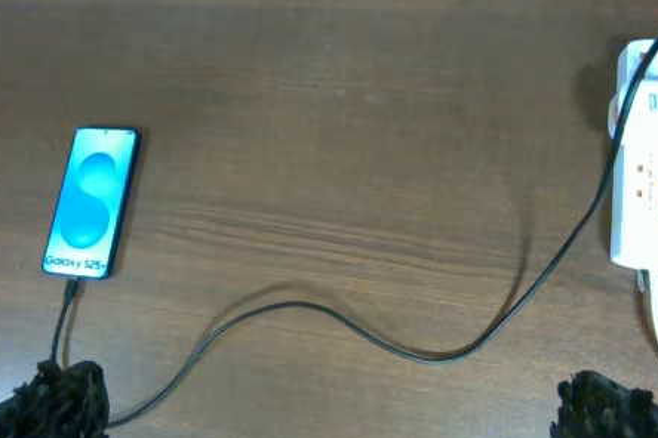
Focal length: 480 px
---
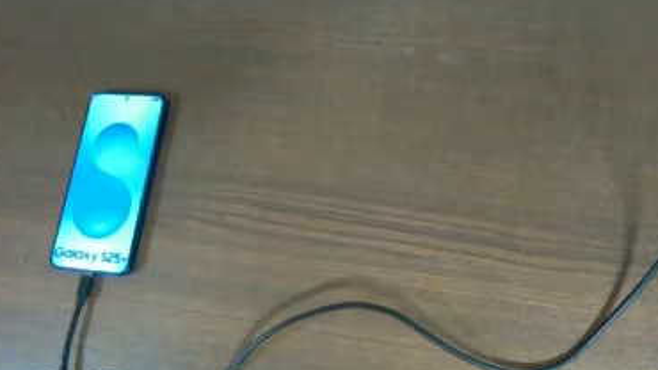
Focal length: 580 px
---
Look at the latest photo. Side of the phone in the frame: left.
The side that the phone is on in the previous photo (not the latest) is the left.
